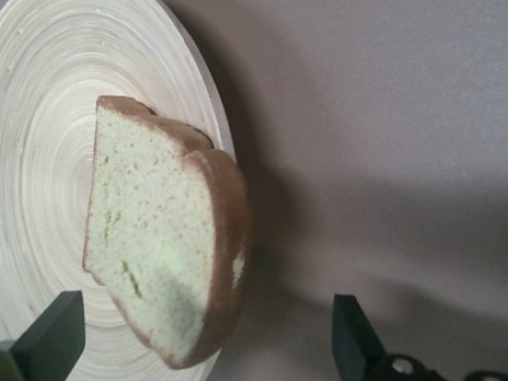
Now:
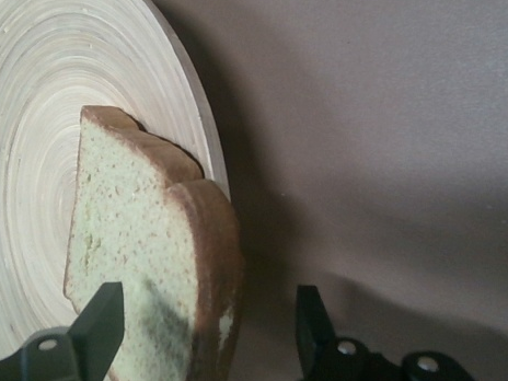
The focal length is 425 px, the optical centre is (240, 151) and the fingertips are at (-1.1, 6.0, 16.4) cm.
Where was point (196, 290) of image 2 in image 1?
[213, 236]
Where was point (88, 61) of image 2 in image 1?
[100, 57]
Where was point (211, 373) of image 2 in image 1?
[228, 308]
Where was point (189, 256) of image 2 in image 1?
[207, 209]
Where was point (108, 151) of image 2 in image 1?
[126, 133]
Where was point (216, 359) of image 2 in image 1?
[230, 296]
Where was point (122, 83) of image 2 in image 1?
[133, 75]
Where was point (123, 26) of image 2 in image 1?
[135, 24]
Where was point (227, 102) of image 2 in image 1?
[228, 87]
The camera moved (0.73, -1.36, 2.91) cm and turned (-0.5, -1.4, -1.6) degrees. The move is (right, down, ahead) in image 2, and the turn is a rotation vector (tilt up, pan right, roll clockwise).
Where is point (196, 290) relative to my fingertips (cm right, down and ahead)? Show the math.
Same point in image 1: (213, 236)
Lens distortion: small
Without the rotation = (213, 236) rotated by (0.5, 1.4, 1.6) degrees = (221, 231)
Disparity in y = 231 - 290 = -59 px
Pixels from centre = 231 - 151 = 80 px
Depth = (focal length * move down - pixels from centre * move ahead) / disparity = (425 * (-1.36) - 80 * 2.91) / (-59) = (-578 - 232.8) / (-59) = -810.8 / (-59) = 13.7 cm
Right of the camera = (x - centre x) * depth / focal length = (196 - 240) * 13.7 / 425 = -1.4 cm
Down from the camera = (y - centre y) * depth / focal length = (290 - 151) * 13.7 / 425 = 4.5 cm
From the fingertips = (right, down, depth) - fingertips = (-1.4, 4.5, 13.7) - (-1.1, 6.0, 16.4) = (-0.3, -1.5, -2.7) cm
Would the fingertips close on that exact spot? maybe
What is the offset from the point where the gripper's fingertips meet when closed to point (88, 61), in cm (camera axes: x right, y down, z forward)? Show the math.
Same point in image 1: (100, 57)
Lens distortion: small
Without the rotation = (100, 57) rotated by (0.5, 1.4, 1.6) degrees = (114, 50)
Disparity in x = 114 - 88 = 26 px
Pixels from centre = 114 - 240 = -126 px
Depth = (focal length * move right - pixels from centre * move ahead) / disparity = (425 * 0.73 - (-126) * 2.91) / 26 = (310.25 - (-366.66)) / 26 = 676.91 / 26 = 26.0 cm
Right of the camera = (x - centre x) * depth / focal length = (88 - 240) * 26.0 / 425 = -9.3 cm
Down from the camera = (y - centre y) * depth / focal length = (61 - 151) * 26.0 / 425 = -5.5 cm
From the fingertips = (right, down, depth) - fingertips = (-9.3, -5.5, 26.0) - (-1.1, 6.0, 16.4) = (-8.2, -11.5, 9.6) cm
Would the fingertips close on that exact spot? no
